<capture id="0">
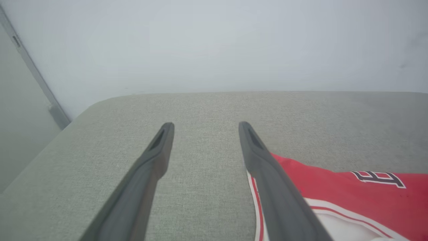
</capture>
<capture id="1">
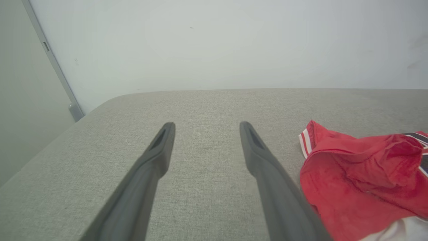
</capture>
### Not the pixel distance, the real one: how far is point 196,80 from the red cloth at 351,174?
About 60.1 cm

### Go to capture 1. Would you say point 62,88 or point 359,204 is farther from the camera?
Point 62,88

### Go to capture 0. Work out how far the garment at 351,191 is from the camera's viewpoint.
About 21.9 cm

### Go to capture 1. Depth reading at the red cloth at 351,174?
About 18.4 cm

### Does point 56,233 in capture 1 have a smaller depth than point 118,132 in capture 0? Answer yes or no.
Yes

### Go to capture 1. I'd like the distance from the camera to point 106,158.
About 26.8 cm

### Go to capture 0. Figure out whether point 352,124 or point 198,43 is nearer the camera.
Point 352,124

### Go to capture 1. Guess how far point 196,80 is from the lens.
About 69.4 cm

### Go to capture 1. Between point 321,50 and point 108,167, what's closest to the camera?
Point 108,167

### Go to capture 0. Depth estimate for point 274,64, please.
About 60.9 cm

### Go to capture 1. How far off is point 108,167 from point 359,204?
About 33.7 cm

